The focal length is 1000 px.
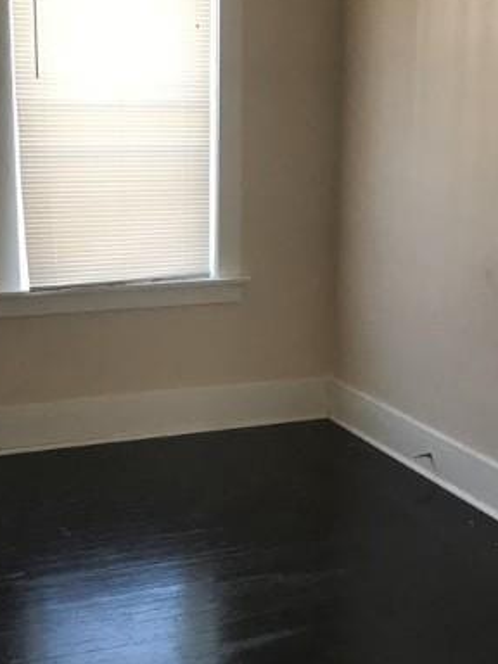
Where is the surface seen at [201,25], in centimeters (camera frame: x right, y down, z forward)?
(-21, -135, 440)

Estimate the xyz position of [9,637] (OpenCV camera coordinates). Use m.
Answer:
(-0.69, 0.88, 2.87)

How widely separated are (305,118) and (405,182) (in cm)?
67

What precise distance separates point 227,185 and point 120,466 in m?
1.35

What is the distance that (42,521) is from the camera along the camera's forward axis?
12.1 feet

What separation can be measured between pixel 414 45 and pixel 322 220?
0.99 meters

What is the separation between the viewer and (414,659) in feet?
9.30

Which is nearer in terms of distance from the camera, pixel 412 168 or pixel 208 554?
pixel 208 554

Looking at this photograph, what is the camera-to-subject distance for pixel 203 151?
4.52 metres

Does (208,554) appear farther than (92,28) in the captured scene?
No

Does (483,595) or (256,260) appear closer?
(483,595)

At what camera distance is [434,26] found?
398 cm

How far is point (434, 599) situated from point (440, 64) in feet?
6.66

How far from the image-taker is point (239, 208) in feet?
15.2

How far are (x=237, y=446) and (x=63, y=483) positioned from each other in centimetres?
86

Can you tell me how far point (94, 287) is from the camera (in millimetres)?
4406

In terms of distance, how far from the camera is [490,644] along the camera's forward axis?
293 centimetres

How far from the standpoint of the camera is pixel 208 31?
4.42 m

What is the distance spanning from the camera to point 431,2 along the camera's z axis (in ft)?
13.1

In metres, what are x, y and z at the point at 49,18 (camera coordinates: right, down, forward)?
(-0.83, -1.31, 4.13)

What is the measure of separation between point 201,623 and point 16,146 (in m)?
2.19
